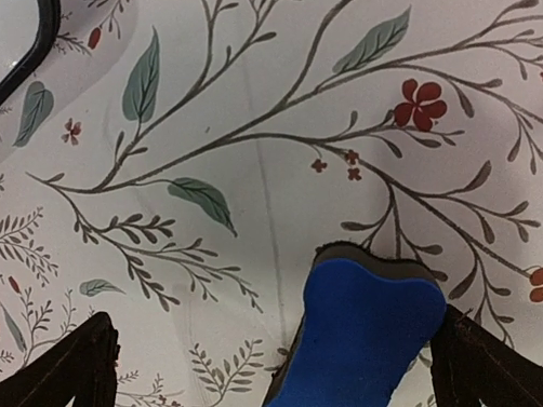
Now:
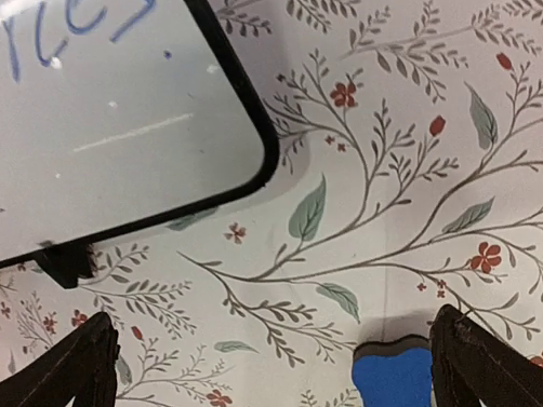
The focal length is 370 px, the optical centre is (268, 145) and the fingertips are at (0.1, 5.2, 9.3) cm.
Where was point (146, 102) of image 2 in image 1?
out of view
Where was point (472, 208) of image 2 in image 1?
[376, 30]
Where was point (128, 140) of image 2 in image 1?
out of view
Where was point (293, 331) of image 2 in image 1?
[154, 258]
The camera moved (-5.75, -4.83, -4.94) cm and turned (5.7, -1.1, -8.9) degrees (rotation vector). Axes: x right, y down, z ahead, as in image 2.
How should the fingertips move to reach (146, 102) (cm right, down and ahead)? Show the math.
Same point in image 1: out of view, so can't triangulate
Estimated depth ~ 12.6 cm
Right of the camera ~ -4.4 cm
Down from the camera ~ -1.6 cm
From the fingertips = (right, down, depth) - fingertips = (-4.4, -1.6, 12.6) - (0.1, 5.2, 9.3) = (-4.5, -6.8, 3.3) cm
Between the fingers? no
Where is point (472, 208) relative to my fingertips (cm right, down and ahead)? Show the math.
Same point in image 1: (376, 30)
Lens distortion: too large to triangulate
Estimated depth ~ 15.4 cm
Right of the camera ~ 9.6 cm
Down from the camera ~ 3.0 cm
From the fingertips = (right, down, depth) - fingertips = (9.6, 3.0, 15.4) - (0.1, 5.2, 9.3) = (9.5, -2.2, 6.1) cm
Between the fingers? no
